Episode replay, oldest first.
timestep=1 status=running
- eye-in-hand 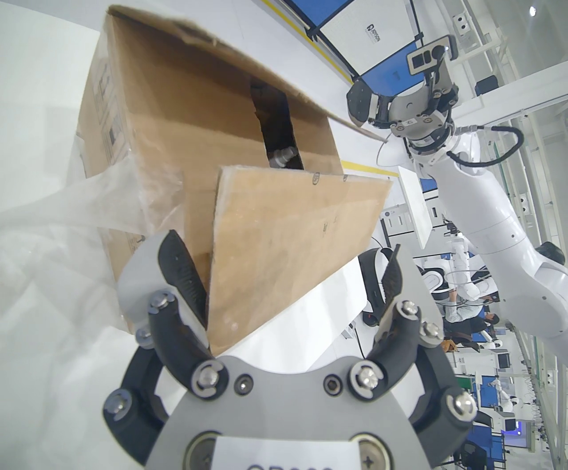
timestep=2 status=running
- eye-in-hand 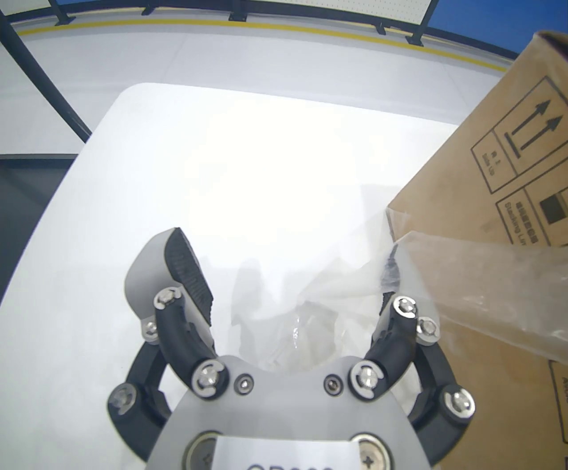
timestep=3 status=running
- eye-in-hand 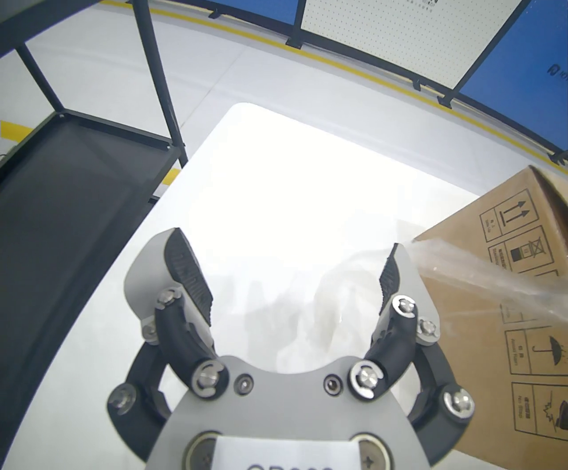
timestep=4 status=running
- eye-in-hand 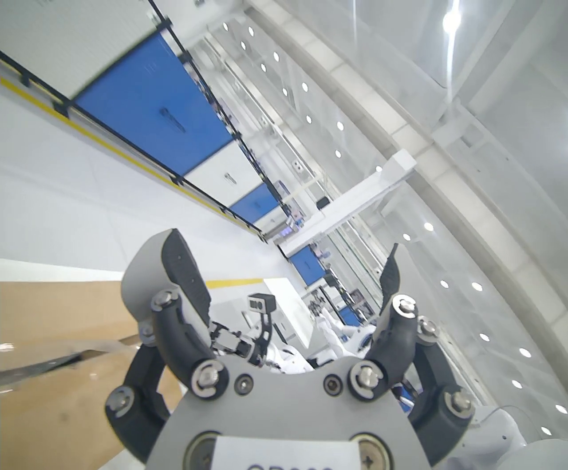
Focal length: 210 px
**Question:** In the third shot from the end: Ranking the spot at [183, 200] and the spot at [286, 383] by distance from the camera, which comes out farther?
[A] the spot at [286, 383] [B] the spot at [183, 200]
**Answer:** [B] the spot at [183, 200]

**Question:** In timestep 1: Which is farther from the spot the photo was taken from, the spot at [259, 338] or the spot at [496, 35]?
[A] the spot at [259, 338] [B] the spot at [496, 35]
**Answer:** [B] the spot at [496, 35]

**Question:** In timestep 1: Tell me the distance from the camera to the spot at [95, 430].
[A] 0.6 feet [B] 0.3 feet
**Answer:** [A] 0.6 feet

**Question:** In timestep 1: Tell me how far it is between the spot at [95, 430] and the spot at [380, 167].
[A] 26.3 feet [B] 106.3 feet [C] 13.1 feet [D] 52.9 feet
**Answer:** [C] 13.1 feet

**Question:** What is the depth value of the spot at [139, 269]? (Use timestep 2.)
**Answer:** 0.3 feet

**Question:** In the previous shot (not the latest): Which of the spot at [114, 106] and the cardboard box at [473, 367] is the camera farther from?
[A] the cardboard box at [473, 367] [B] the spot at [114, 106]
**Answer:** [B] the spot at [114, 106]

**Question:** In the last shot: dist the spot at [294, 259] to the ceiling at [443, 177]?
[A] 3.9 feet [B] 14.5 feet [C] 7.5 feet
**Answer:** [B] 14.5 feet

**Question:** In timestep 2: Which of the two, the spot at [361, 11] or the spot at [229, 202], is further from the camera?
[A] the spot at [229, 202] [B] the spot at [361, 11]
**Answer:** [B] the spot at [361, 11]

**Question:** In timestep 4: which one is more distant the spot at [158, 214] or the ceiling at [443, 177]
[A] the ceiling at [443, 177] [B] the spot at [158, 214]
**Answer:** [A] the ceiling at [443, 177]

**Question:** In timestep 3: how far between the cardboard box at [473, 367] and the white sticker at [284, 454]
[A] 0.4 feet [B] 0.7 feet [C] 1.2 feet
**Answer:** [B] 0.7 feet

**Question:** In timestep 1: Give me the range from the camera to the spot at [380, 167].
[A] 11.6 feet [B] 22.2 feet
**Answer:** [A] 11.6 feet

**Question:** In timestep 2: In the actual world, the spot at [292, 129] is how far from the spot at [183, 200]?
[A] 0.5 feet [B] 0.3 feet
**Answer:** [A] 0.5 feet

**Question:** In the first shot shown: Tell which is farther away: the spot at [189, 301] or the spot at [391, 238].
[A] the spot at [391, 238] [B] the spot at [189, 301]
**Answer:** [A] the spot at [391, 238]

